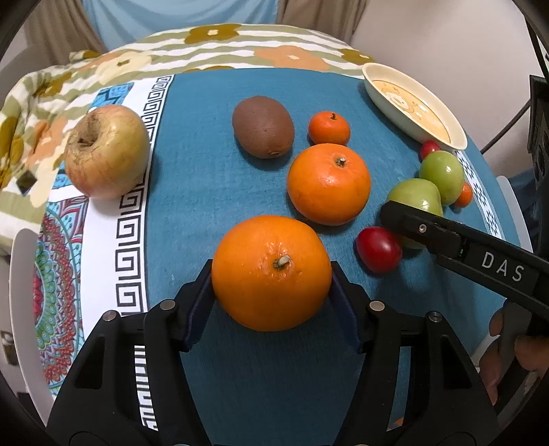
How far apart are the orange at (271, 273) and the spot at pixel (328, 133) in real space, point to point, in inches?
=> 5.2 inches
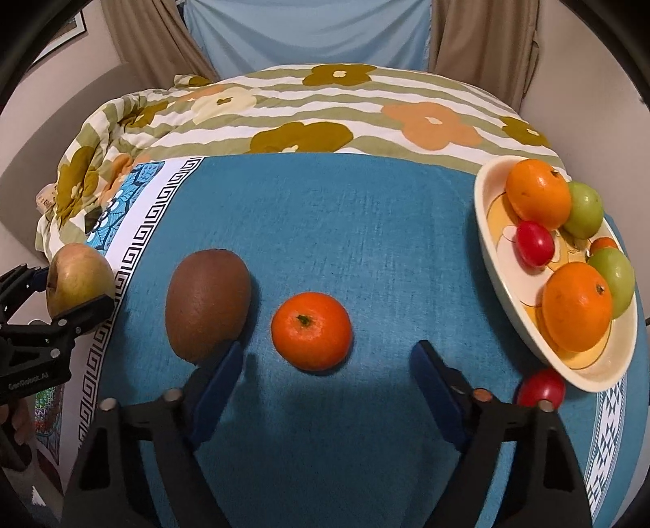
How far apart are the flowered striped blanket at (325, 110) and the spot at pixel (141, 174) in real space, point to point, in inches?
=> 21.1 inches
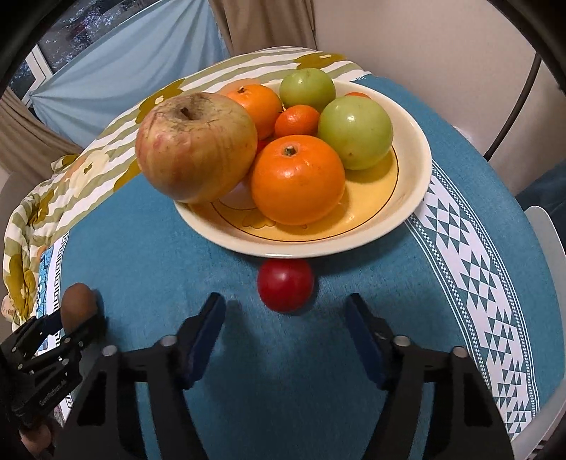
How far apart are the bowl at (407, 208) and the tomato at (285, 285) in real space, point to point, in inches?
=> 3.0 inches
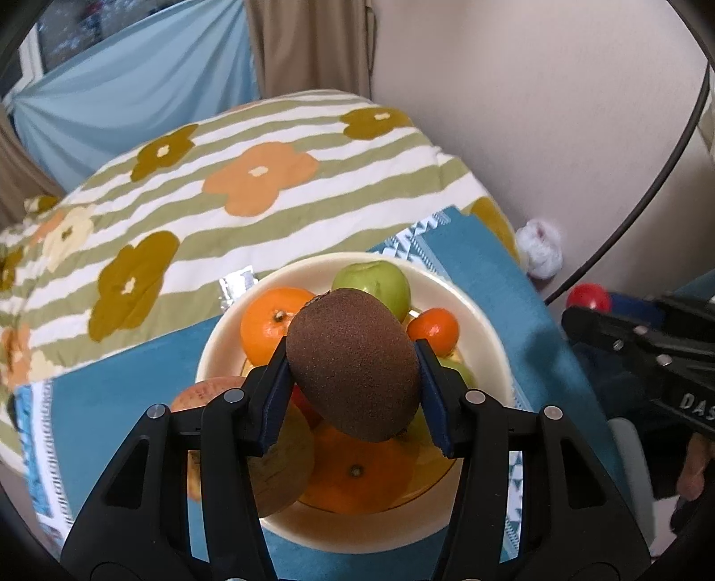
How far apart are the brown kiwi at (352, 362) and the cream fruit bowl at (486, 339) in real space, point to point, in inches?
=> 4.6 inches
